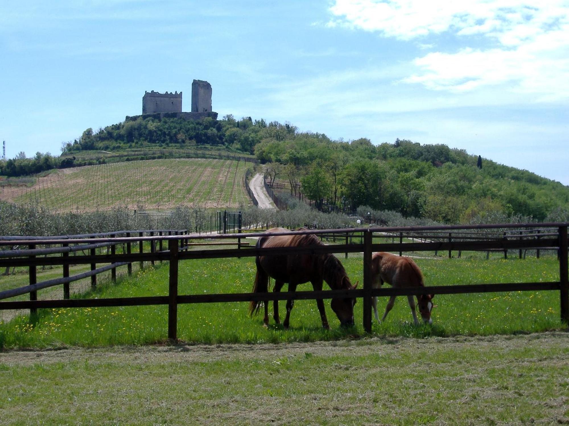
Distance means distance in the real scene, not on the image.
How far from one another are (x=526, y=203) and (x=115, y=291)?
76.7m

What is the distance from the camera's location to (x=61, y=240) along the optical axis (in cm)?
741

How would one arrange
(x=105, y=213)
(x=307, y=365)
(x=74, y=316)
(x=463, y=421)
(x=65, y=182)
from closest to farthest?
(x=463, y=421) < (x=307, y=365) < (x=74, y=316) < (x=105, y=213) < (x=65, y=182)

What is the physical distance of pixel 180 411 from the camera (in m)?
3.88

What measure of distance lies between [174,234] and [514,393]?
21.3m

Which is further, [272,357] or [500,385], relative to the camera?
[272,357]

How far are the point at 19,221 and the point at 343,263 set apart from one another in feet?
53.3

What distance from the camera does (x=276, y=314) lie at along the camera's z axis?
798cm

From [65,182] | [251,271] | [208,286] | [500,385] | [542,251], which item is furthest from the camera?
[65,182]

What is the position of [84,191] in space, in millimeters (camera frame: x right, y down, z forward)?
(-29530, -3165, 72125)

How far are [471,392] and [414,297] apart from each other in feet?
17.9

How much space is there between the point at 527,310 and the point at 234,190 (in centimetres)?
6938

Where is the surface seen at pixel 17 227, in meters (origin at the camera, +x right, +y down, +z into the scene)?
(-13.04, 0.70, 23.94)

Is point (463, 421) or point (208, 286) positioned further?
point (208, 286)

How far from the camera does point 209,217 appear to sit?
51.9 metres

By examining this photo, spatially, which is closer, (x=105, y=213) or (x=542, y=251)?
(x=542, y=251)

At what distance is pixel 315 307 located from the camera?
9.41 m

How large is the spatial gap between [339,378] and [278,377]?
582mm

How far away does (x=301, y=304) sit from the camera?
32.2 ft

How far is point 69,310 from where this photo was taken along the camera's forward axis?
29.9 feet

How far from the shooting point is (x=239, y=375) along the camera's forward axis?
4898 millimetres

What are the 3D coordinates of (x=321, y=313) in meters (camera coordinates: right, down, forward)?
(0.55, 1.50, 7.25)

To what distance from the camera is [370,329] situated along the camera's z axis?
22.1 feet
